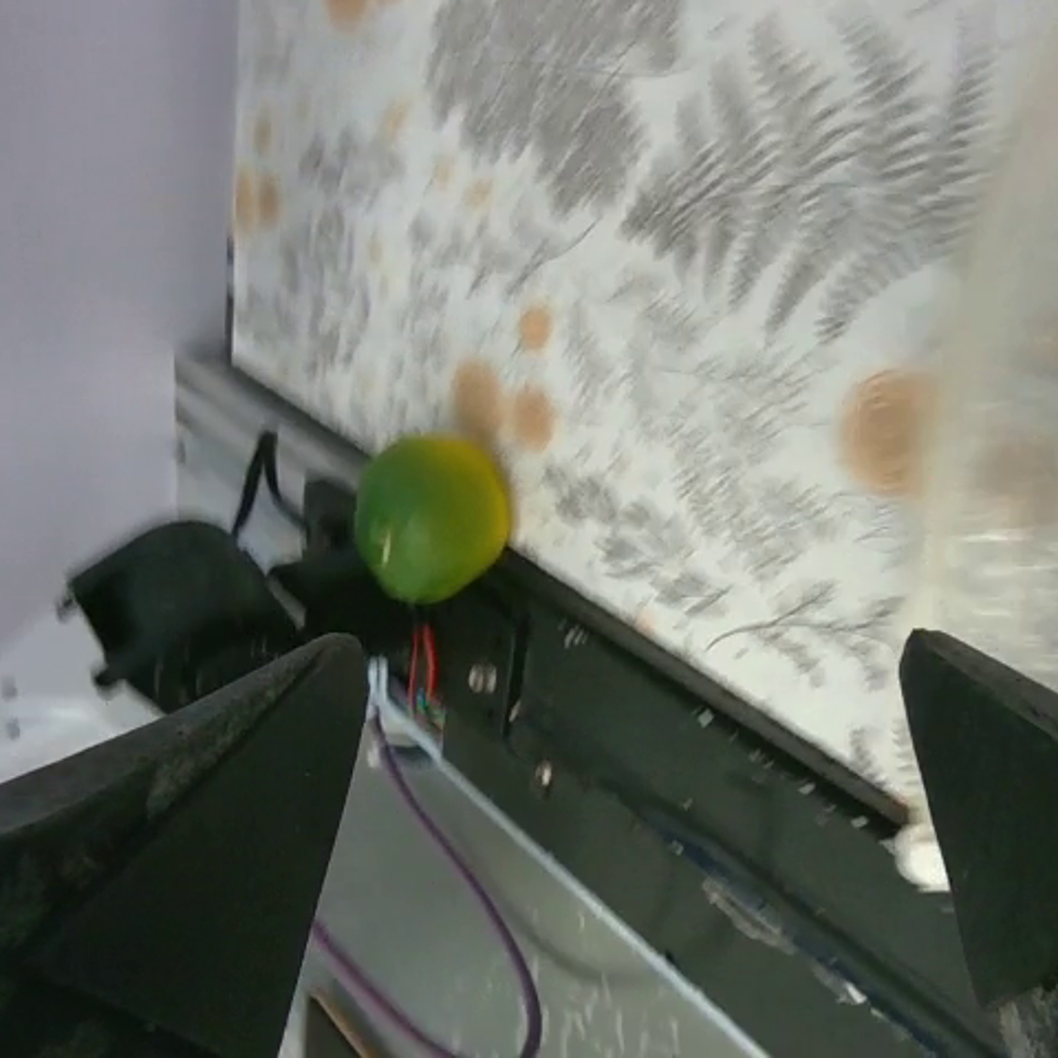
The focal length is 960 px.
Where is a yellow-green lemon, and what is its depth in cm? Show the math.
Pixel: (430, 494)
Opposite edges: (362, 555), (500, 472)
Size in the image = √((500 − 362)² + (555 − 472)²) = 161 px
Real size ≈ 7.2 cm
Distance from the camera = focal length × real size ÷ size in the image = 960 × 7.2 ÷ 161 = 42.9 cm
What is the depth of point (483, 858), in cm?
50.4
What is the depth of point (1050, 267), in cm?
25.5
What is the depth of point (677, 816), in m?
0.393
